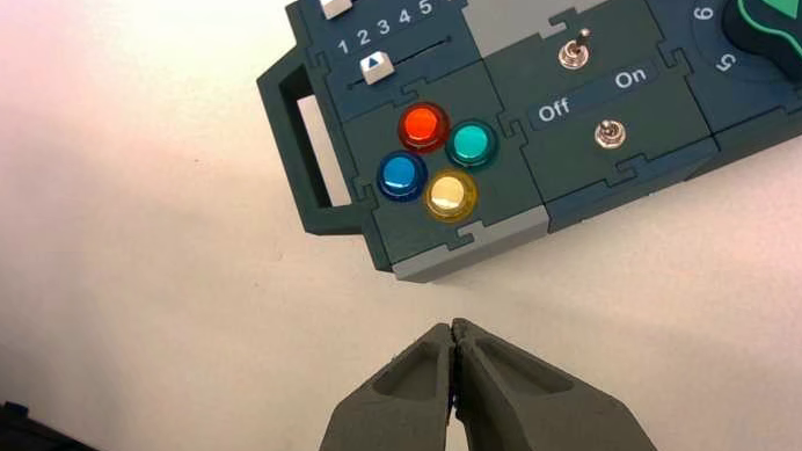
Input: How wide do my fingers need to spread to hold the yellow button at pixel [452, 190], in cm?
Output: roughly 3.0 centimetres
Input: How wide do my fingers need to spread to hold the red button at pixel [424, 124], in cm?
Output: roughly 3.1 centimetres
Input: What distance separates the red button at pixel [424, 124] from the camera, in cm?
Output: roughly 30.1 centimetres
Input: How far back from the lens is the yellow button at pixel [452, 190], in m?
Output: roughly 0.293 metres
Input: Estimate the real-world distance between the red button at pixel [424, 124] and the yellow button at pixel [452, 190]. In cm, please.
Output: roughly 4.5 centimetres
